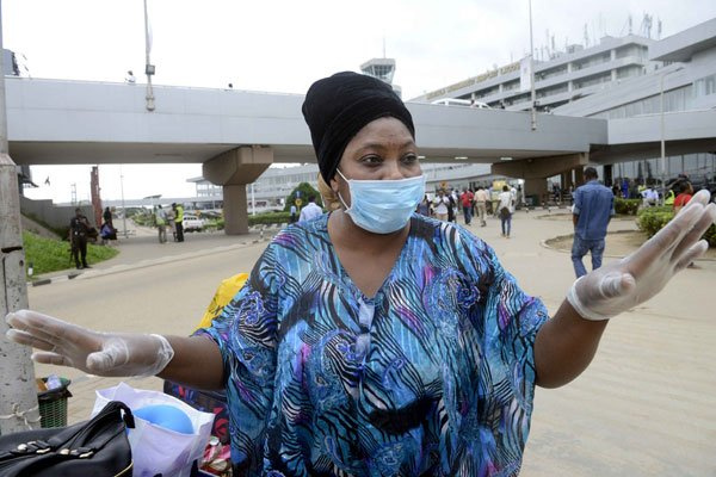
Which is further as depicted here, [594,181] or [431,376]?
[594,181]

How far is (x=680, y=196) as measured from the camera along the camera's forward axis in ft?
30.3

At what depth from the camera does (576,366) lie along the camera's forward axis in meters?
1.39

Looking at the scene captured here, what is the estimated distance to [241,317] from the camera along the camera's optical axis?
1.53 meters

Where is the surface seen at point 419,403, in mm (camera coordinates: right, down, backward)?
(162, 434, -1356)

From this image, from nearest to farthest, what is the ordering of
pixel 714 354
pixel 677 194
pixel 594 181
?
pixel 714 354
pixel 594 181
pixel 677 194

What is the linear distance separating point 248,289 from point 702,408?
128 inches

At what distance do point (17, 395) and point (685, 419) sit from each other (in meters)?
3.79

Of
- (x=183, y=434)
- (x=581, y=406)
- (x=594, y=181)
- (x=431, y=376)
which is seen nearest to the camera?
(x=431, y=376)

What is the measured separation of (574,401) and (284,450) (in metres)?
2.84

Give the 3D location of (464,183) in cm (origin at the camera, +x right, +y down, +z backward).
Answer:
(1350, -702, -6525)

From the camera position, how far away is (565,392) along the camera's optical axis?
12.4 feet

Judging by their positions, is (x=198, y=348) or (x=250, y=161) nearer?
(x=198, y=348)

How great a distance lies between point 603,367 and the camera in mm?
4246

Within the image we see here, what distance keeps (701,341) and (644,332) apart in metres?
0.53

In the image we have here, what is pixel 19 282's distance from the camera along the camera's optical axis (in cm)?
251

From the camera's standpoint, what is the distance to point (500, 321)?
1.45 m

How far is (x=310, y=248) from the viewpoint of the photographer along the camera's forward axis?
1606 mm

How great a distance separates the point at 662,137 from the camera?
3120 centimetres

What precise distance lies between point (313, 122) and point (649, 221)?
1274 centimetres

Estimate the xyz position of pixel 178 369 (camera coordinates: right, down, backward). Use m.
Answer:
(-0.51, 0.37, -1.47)

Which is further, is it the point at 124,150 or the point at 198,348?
the point at 124,150

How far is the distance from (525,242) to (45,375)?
38.6ft
